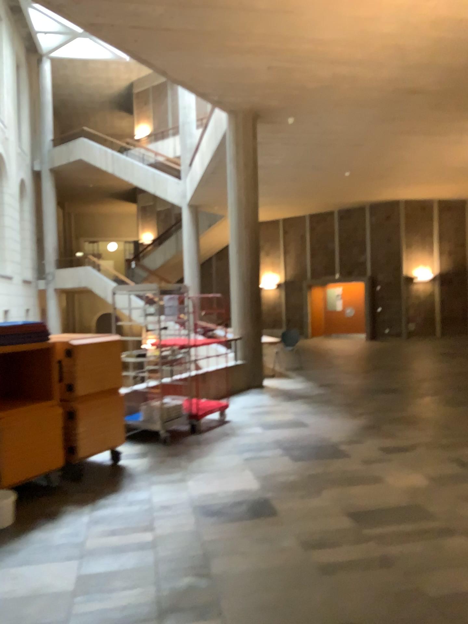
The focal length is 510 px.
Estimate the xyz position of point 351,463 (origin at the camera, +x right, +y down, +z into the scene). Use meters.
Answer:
(1.07, 1.41, 4.74)

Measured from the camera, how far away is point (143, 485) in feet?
14.5

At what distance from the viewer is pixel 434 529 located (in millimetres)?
3449

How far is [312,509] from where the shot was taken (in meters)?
3.83

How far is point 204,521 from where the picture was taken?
12.0 ft

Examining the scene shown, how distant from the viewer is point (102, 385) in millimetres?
4852

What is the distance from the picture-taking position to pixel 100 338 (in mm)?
4762

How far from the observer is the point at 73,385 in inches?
180

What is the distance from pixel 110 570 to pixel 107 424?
199 centimetres

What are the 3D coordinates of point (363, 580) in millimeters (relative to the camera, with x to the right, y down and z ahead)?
(710, 1494, 2844)

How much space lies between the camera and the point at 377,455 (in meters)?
4.88

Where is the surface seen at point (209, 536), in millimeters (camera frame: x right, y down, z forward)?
(-170, 1513, 3438)

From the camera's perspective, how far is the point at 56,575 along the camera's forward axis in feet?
9.78

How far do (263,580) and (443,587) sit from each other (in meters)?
0.97

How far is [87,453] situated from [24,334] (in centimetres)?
125
